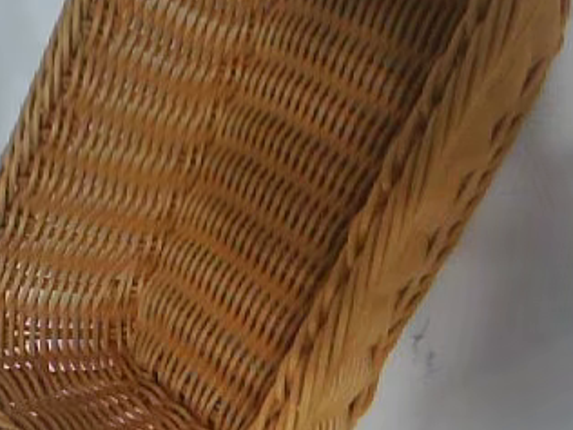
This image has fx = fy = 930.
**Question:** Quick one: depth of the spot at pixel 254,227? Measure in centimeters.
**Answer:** 41.3 cm

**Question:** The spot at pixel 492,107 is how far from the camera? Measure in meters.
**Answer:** 0.292 m

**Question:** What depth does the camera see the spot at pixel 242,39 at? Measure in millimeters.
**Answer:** 427 mm

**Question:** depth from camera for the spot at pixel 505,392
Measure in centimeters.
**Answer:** 33.3 cm

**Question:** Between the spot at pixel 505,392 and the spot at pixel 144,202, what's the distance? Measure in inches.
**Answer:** 7.5 in

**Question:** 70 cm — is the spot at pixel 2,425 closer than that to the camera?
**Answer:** Yes

